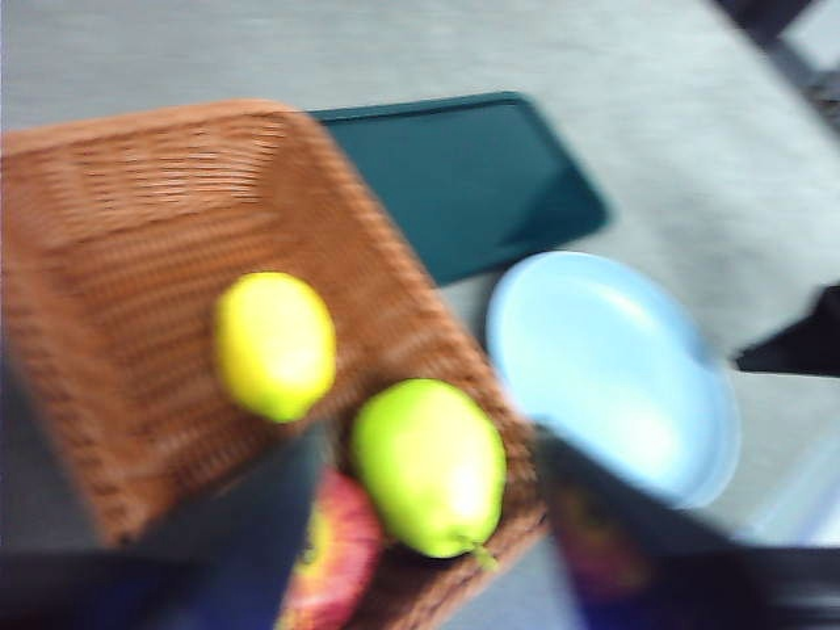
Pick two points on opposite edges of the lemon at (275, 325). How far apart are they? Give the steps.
Real size ≈ 7.6 cm
Edges: (275, 273), (275, 420)
Size in the image = 420 − 273 = 147 px
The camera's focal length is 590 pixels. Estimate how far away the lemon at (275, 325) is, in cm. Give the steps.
Distance from the camera = focal length × real size ÷ size in the image = 590 × 7.6 ÷ 147 = 30.5 cm
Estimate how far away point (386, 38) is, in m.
0.541
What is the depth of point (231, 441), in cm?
31.1
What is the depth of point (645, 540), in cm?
6.6
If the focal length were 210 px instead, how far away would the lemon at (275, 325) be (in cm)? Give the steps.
Distance from the camera = focal length × real size ÷ size in the image = 210 × 7.6 ÷ 147 = 10.9 cm
